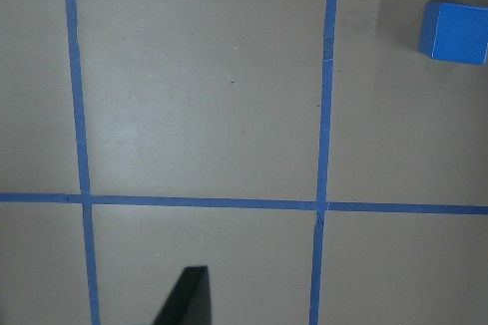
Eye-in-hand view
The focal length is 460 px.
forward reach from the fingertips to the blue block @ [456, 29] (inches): 10.1
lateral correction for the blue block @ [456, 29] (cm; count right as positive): +11.2
